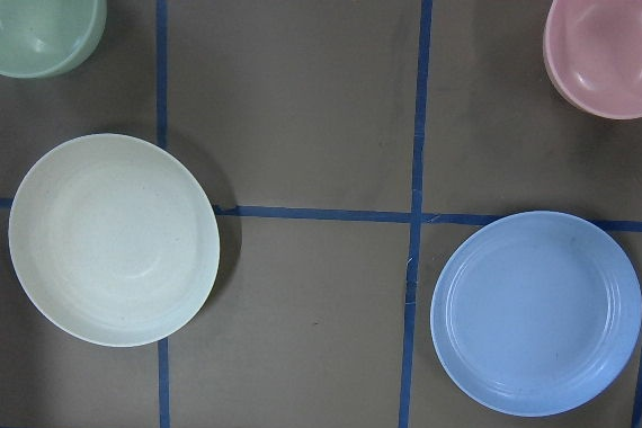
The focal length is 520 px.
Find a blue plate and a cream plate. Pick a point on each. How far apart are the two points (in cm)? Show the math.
Blue plate: pixel (537, 313), depth ~ 52.0 cm
Cream plate: pixel (114, 240), depth ~ 51.1 cm
Offset across the image ~ 42.2 cm
Depth offset = 52.0 - 51.1 = 0.9 cm
Total distance = sqrt(offset across the image**2 + depth offset**2) = sqrt(42.2**2 + 0.9**2) = 42.2 cm
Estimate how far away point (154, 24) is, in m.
0.486
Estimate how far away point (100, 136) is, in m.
0.473
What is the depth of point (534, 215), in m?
0.487
